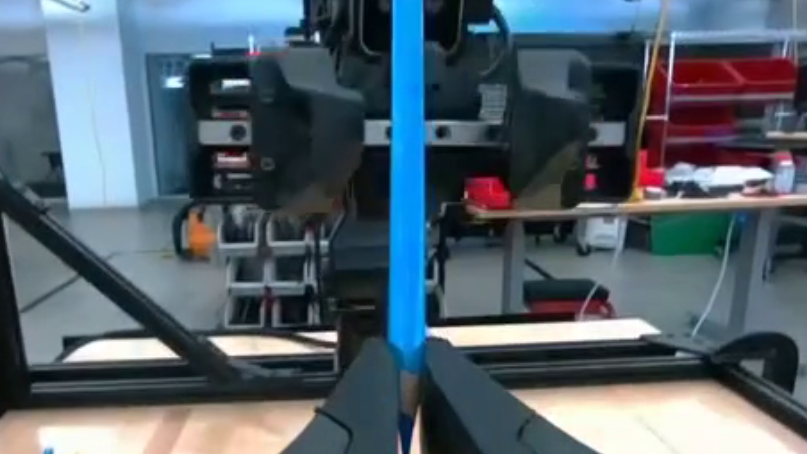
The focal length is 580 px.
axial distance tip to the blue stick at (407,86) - 22 mm
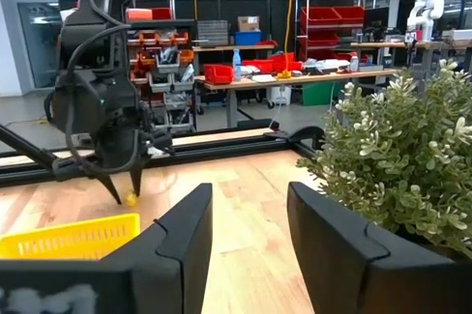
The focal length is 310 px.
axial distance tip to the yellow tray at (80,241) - 199 mm
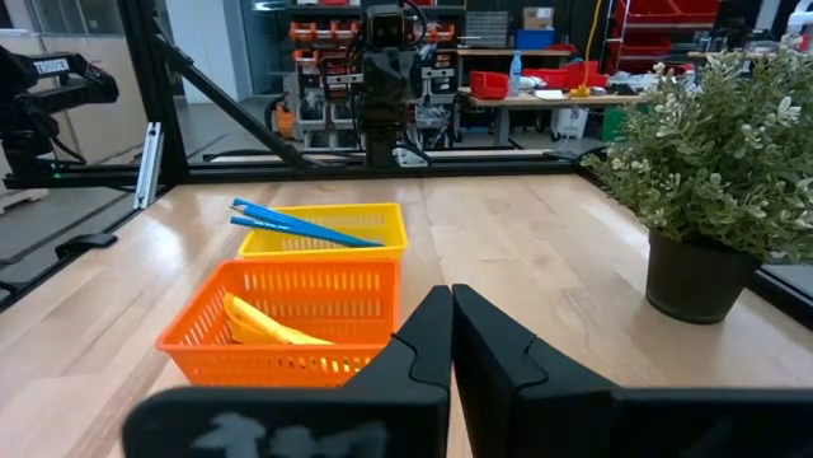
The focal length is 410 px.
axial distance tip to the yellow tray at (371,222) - 338 mm
